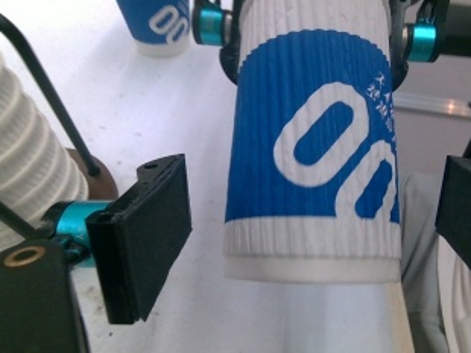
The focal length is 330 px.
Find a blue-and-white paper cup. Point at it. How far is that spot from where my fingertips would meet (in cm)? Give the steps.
Where the fingertips would meet: at (314, 188), depth ~ 11.2 cm
Blue-and-white paper cup: at (313, 215), depth ~ 8.2 cm
Ahead = object depth - fingertip depth = 8.2 - 11.2 = -3.0 cm
Right of the fingertips ~ -0.3 cm
Down from the fingertips ~ 0.5 cm
Straight-line distance = sqrt(ahead**2 + right**2 + down**2) = sqrt((-3.0)**2 + (-0.3)**2 + 0.5**2) = 3.1 cm
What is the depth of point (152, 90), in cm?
31.4
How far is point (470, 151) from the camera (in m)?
0.476
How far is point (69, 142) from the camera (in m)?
0.267
